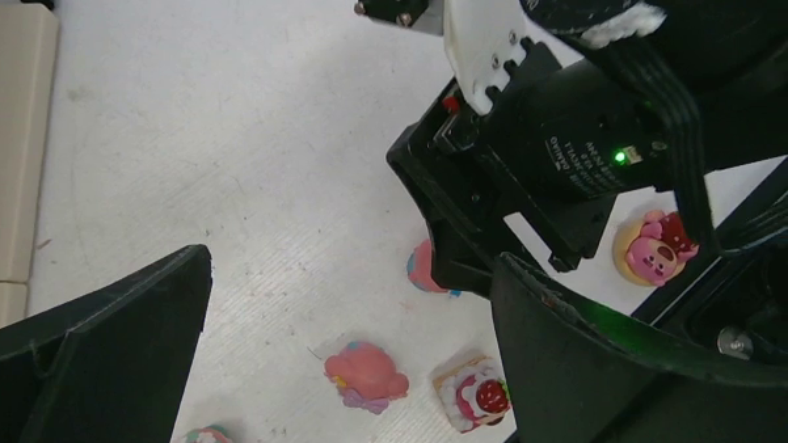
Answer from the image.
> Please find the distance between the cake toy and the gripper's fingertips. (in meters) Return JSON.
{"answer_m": 0.235}
